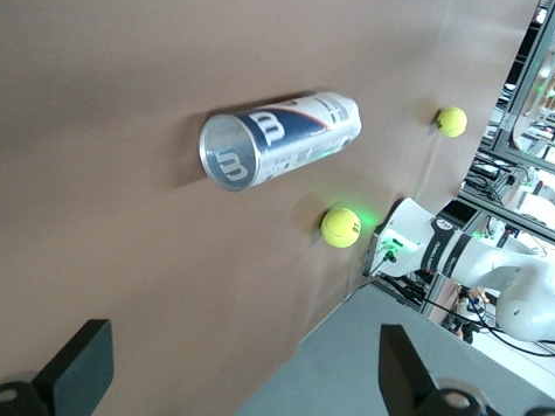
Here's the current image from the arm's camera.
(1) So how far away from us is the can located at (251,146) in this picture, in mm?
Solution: 421
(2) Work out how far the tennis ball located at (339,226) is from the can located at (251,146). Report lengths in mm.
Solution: 367
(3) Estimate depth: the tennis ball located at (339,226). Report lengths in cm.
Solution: 74.8
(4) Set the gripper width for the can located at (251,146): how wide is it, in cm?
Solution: 7.0
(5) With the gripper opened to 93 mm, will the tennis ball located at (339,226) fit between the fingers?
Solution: Yep.
